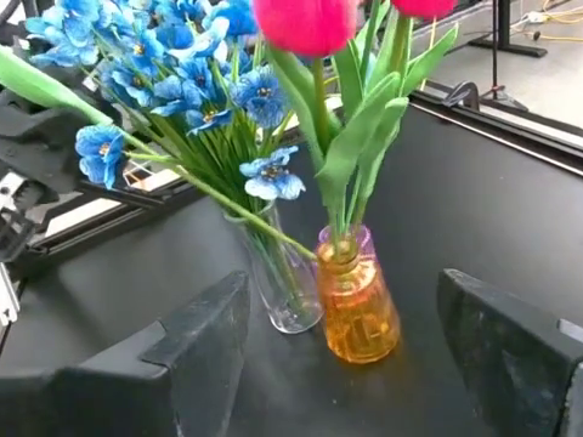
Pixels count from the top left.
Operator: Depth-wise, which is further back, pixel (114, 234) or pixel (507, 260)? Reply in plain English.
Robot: Checking pixel (114, 234) against pixel (507, 260), the farther from the camera turns out to be pixel (114, 234).
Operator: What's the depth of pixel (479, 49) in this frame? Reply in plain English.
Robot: Pixel (479, 49) appears at a camera distance of 308.8 centimetres.
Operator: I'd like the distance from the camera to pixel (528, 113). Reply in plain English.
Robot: The range from the camera to pixel (528, 113) is 211.6 centimetres.
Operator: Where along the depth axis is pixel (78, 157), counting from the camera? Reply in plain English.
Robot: Seen from the camera, pixel (78, 157) lies at a depth of 26.0 centimetres.
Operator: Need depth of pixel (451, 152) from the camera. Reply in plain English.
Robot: Looking through the camera, pixel (451, 152) is about 57.0 centimetres away.
